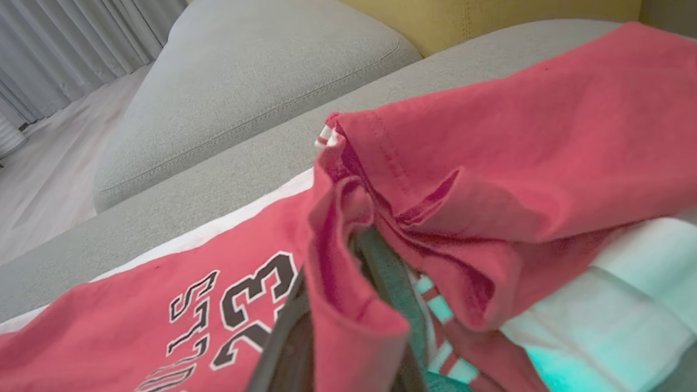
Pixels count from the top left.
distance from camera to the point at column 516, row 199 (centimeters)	11.1
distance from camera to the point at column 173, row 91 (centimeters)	57.7
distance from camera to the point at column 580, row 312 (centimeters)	10.5
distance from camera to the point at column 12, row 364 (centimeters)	13.8
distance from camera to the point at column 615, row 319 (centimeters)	10.1
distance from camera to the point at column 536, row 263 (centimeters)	11.4
